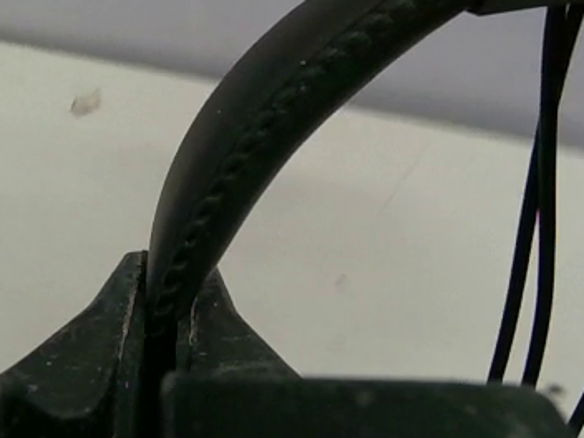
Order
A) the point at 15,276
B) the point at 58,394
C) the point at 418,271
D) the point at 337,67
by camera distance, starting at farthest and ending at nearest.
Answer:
1. the point at 418,271
2. the point at 15,276
3. the point at 337,67
4. the point at 58,394

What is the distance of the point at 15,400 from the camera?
0.129 feet

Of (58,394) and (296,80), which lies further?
(296,80)

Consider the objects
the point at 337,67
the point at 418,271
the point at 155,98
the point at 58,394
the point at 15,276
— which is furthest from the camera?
the point at 155,98

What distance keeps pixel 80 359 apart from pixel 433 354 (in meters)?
0.43

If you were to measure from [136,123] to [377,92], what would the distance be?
0.690 ft

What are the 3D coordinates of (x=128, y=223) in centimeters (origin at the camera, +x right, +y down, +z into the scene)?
(-12.9, 0.3, 50.4)

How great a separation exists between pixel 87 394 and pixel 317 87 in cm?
5.4

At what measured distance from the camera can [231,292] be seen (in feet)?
1.61

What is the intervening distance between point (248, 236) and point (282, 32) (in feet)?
1.36

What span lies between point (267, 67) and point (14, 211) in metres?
0.45

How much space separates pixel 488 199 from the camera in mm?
565

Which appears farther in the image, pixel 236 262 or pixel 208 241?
pixel 236 262

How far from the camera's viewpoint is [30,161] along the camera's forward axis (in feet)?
1.69

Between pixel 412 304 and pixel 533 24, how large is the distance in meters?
0.22

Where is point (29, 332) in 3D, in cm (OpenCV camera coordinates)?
(-18.9, 8.2, 45.0)

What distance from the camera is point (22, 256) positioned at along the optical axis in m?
0.48

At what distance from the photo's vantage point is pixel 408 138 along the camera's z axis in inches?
22.97

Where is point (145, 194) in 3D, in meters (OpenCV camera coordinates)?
(-0.119, -0.019, 0.517)

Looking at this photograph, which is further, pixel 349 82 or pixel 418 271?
pixel 418 271

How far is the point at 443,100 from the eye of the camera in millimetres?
575

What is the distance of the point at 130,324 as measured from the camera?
0.10m

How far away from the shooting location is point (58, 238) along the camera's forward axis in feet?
1.60
